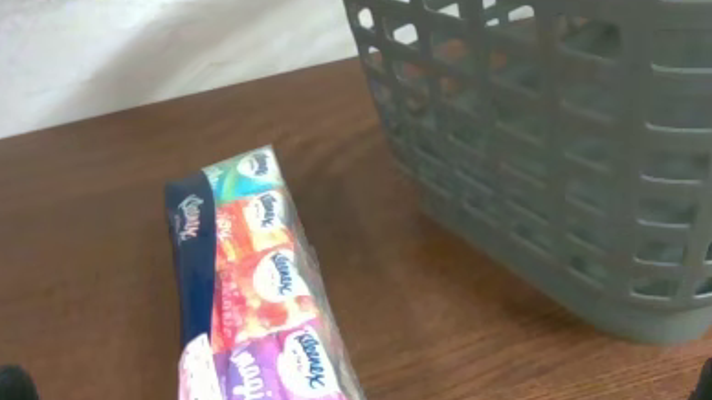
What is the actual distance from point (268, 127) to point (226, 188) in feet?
0.600

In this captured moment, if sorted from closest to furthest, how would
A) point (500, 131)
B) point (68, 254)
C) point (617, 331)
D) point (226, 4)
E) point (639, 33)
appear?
point (639, 33) < point (500, 131) < point (617, 331) < point (68, 254) < point (226, 4)

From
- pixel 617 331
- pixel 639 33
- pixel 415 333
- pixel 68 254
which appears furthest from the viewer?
pixel 68 254

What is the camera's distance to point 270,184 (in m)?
0.349

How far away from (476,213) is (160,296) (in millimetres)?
201

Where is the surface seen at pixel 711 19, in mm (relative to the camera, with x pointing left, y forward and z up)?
(-97, 155, 49)

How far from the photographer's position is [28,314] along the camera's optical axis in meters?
0.385

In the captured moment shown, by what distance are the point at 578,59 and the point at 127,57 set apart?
1.591 feet

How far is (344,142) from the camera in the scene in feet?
1.585

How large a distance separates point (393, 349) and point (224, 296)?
0.302 ft

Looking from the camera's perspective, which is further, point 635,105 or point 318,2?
point 318,2

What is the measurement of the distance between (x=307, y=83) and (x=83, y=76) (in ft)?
0.691

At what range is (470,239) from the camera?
1.155 ft

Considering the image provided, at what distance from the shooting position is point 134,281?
0.392m

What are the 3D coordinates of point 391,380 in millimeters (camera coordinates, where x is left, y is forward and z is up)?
(-18, 296, -89)

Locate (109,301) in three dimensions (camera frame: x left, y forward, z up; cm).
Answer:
(15.3, 38.0, -6.3)

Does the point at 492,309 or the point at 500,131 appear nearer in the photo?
the point at 500,131

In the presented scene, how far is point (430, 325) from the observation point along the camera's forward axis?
0.319 metres

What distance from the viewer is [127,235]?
0.434m

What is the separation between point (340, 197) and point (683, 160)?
0.837ft

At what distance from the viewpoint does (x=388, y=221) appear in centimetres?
39.4

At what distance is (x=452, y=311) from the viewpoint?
1.064 feet

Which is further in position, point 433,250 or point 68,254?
point 68,254
